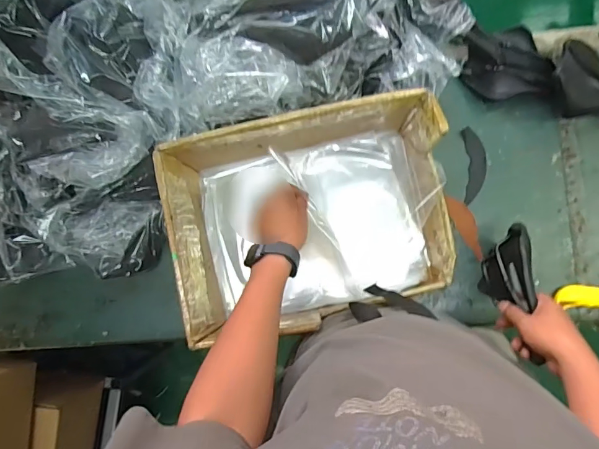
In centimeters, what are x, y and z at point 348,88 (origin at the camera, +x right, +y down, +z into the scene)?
(8.2, -23.1, 70.8)

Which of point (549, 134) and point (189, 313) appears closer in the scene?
point (189, 313)

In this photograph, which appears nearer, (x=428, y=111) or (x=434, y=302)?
(x=428, y=111)

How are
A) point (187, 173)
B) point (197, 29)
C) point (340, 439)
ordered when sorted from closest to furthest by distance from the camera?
point (340, 439)
point (197, 29)
point (187, 173)

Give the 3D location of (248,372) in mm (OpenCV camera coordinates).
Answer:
(-57, 164, 464)

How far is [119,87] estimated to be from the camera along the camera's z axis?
0.610 m

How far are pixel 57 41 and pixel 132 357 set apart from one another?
3.306 feet

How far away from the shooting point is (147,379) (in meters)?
1.366

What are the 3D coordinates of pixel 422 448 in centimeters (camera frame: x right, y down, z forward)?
(6.8, 12.5, 23.3)

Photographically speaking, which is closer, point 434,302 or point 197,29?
point 197,29

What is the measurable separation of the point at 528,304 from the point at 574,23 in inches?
34.35

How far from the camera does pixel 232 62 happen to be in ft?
1.810

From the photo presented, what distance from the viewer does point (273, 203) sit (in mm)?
609

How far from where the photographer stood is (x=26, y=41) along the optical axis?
57.8cm

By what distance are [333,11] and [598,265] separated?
0.629 m

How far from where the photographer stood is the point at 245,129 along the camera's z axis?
0.600 meters

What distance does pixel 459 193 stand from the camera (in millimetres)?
773

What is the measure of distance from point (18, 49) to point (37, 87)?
6.1 centimetres

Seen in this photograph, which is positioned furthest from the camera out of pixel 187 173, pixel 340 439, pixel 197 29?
pixel 187 173

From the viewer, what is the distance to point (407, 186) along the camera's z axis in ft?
2.474

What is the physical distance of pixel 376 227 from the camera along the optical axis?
77.3 centimetres

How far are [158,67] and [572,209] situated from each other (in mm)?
747

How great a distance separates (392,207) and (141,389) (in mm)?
1128
